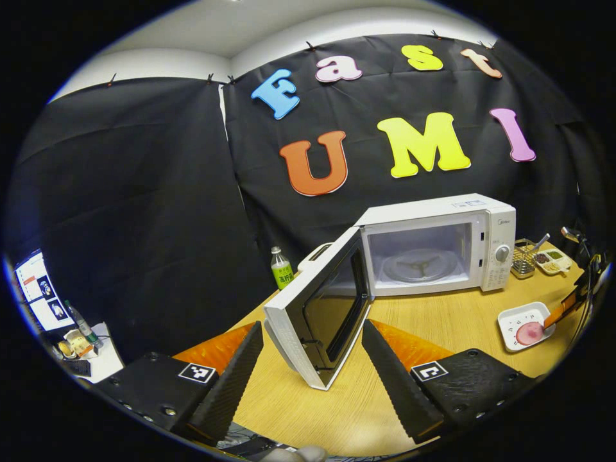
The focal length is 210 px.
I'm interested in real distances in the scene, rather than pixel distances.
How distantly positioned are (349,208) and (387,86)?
670 millimetres

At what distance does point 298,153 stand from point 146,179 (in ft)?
2.206

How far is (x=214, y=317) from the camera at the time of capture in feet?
2.598

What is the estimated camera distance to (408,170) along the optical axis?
2.339ft

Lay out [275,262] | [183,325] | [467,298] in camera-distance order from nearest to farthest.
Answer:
[467,298]
[275,262]
[183,325]

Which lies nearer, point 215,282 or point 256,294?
point 215,282

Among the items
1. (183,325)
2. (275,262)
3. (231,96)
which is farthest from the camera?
(231,96)

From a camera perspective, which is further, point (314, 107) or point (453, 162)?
point (314, 107)

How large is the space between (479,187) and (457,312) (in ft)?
1.969

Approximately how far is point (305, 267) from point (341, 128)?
66.4 centimetres

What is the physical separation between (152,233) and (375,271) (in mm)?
825

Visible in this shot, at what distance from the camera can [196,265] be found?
76.5 cm

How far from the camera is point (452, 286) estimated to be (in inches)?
16.50

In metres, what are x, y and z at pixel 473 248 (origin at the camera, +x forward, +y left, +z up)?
(0.373, -0.396, -0.047)

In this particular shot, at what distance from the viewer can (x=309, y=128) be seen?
0.803 metres

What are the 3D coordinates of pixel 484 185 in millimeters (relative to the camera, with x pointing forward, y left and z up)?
(583, -716, 217)

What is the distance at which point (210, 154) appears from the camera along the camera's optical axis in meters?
0.822

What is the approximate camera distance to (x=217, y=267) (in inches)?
32.79

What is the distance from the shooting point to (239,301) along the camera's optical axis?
2.904ft

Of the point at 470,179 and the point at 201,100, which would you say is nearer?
the point at 470,179

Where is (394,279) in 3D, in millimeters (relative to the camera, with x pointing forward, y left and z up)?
(528, -243, -156)

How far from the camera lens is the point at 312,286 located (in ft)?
0.829

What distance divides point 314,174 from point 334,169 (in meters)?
0.091
